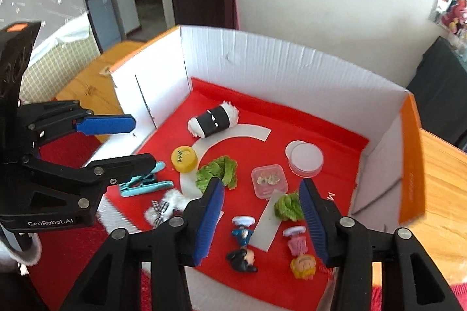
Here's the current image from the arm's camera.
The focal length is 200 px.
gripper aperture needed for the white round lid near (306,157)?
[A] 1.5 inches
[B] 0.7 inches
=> A
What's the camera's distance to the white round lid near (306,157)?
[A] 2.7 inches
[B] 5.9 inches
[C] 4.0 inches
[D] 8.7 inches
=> D
